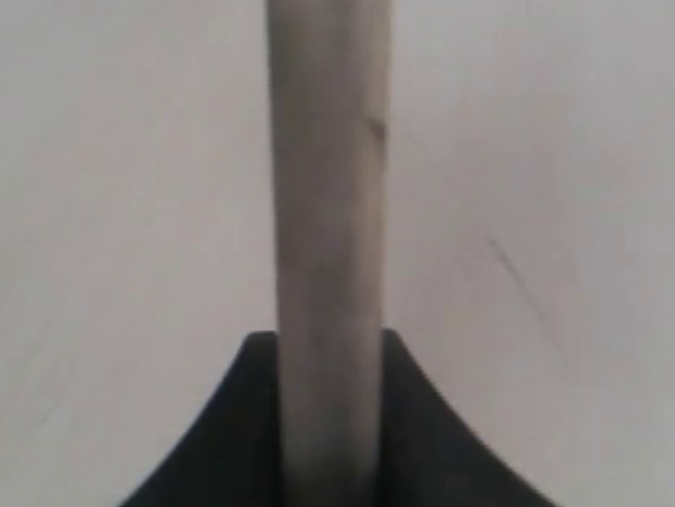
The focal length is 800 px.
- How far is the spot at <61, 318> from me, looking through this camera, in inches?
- Close to 10.9 in.
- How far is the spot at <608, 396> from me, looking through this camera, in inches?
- Close to 11.0 in.
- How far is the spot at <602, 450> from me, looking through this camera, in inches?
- Close to 10.5 in.
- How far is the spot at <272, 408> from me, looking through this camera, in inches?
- Close to 3.8 in.
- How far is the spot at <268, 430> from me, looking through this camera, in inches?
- Close to 3.6 in.
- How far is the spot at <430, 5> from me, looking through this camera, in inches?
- Close to 17.3 in.
